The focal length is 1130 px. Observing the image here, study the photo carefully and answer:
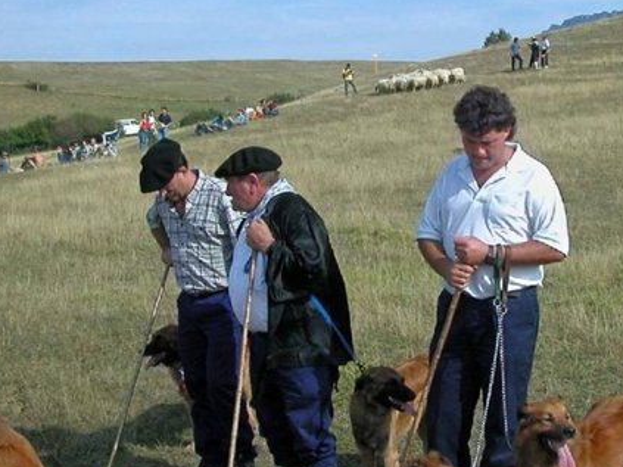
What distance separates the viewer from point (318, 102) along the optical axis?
144 feet

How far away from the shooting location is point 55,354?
10.0m

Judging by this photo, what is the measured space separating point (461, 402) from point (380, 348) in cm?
390

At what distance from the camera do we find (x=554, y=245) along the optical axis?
16.2 ft

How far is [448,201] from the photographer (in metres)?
5.15

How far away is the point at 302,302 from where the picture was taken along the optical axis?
5.42 meters

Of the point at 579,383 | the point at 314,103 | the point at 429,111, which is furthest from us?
the point at 314,103

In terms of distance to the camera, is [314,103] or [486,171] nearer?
[486,171]

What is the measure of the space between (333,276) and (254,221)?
474mm

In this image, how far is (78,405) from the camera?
847cm

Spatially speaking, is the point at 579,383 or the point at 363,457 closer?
the point at 363,457

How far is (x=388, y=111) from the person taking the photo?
35029 mm

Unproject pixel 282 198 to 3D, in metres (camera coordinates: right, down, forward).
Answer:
(-0.14, -0.17, 5.46)

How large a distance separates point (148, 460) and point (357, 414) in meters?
2.01

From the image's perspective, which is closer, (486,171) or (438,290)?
(486,171)

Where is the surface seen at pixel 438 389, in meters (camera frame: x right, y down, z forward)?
(0.60, 0.74, 5.31)

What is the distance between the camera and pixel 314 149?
27.5m

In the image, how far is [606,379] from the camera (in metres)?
7.89

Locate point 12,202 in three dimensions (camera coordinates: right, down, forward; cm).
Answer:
(-579, -59, 2287)

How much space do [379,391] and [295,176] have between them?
1749cm

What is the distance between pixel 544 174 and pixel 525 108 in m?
27.2

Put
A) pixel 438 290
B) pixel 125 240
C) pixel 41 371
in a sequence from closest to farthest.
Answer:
pixel 41 371
pixel 438 290
pixel 125 240

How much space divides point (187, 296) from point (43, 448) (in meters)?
1.88
